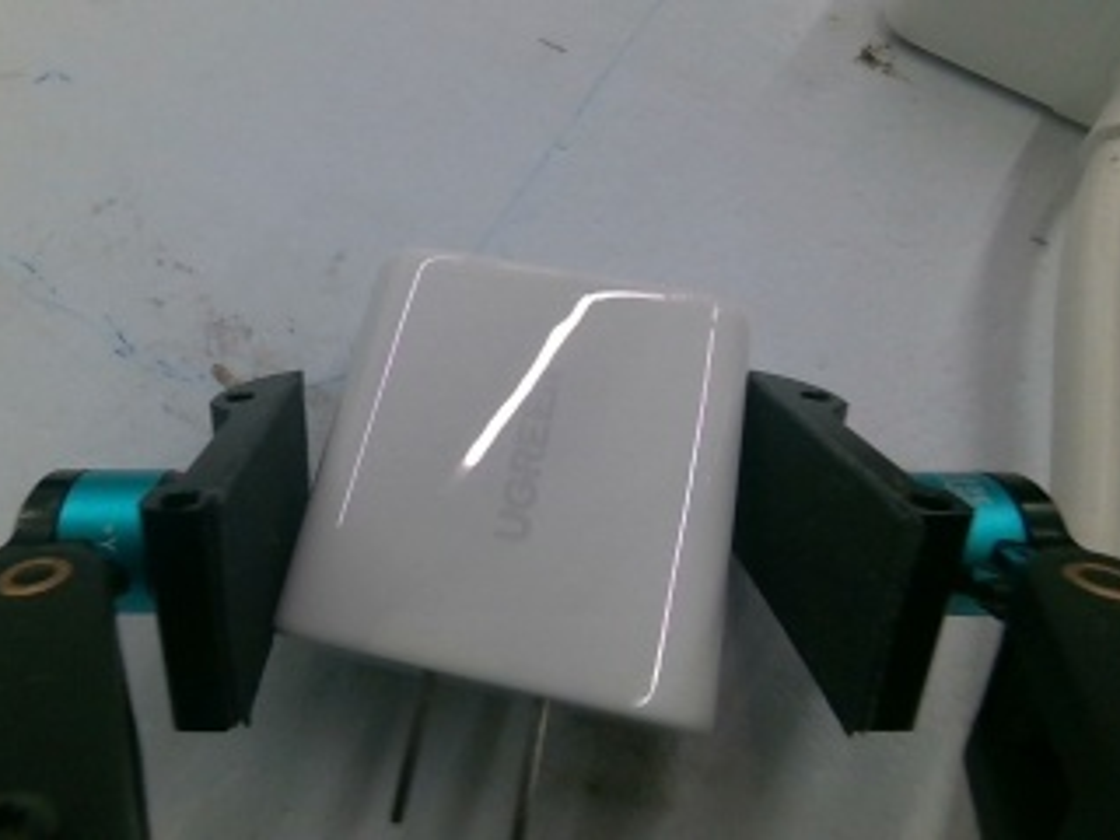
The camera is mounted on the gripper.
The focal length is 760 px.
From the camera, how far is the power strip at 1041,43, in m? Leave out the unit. 0.122
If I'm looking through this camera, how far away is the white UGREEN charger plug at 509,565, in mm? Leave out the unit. 74
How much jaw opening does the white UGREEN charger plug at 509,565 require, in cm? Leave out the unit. 4.1
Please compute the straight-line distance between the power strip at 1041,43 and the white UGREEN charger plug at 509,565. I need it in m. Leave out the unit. 0.126
